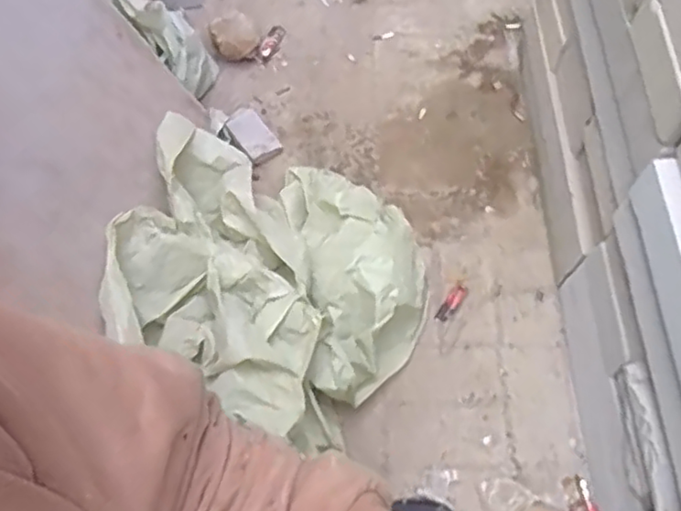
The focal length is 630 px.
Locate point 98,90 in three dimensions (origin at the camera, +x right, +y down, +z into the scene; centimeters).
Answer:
(-39.6, -27.0, 103.8)

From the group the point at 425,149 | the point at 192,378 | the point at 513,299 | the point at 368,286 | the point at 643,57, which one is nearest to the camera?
the point at 192,378

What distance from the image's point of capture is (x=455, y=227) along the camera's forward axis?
4.016ft

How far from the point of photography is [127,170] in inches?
41.21

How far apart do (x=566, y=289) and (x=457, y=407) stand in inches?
11.20

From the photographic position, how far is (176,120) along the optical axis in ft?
3.717

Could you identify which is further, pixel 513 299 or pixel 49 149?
pixel 513 299

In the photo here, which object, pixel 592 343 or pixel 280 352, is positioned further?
pixel 592 343

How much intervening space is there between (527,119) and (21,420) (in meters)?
1.217

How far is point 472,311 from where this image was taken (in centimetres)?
114.7

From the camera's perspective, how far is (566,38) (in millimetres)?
1126

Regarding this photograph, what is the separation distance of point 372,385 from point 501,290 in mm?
306

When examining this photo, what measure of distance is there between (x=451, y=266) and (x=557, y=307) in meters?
0.203

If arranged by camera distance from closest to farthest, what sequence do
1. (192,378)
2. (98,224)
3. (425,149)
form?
(192,378)
(98,224)
(425,149)

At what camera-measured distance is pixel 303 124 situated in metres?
1.330

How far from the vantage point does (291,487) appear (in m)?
0.341

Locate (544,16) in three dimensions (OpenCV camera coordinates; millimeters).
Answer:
(389, -456, 1214)

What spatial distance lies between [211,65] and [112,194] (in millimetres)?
461

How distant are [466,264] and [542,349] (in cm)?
20.3

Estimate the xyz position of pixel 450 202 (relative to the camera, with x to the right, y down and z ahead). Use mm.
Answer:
(217, -103, 1246)

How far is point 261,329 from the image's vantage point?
3.079 feet

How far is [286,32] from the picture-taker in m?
1.415

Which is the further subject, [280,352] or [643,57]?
[280,352]
